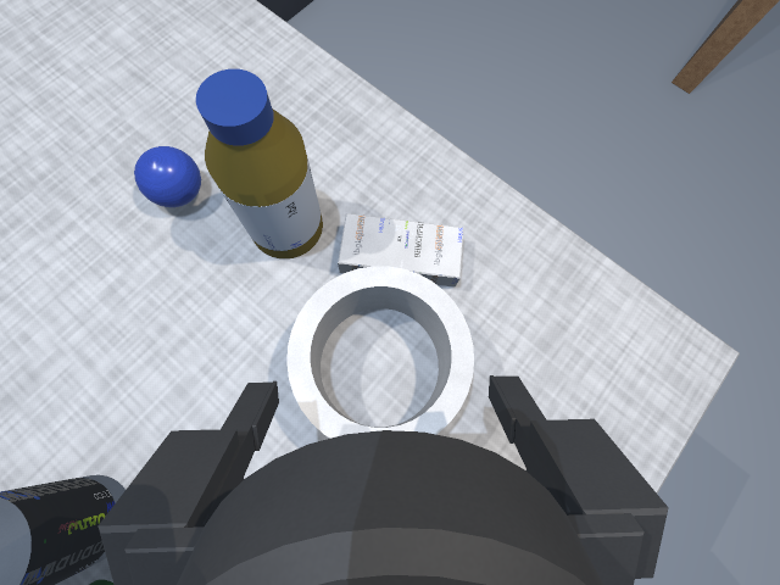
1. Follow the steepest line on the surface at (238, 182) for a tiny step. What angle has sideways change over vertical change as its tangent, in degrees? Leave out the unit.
26
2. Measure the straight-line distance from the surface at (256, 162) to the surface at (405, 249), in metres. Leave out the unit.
0.112
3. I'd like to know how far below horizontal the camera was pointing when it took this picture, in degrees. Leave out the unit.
73
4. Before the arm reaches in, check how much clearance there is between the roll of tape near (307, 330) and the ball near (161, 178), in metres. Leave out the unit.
0.118
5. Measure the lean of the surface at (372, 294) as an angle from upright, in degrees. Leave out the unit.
0
